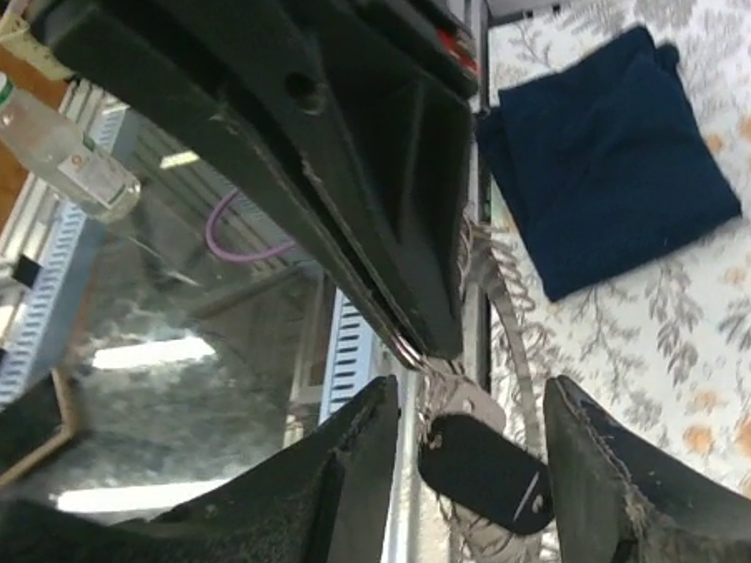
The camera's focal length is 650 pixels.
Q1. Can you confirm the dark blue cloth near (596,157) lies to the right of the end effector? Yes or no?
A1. Yes.

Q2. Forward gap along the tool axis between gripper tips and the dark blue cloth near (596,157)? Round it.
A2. 0.34m.

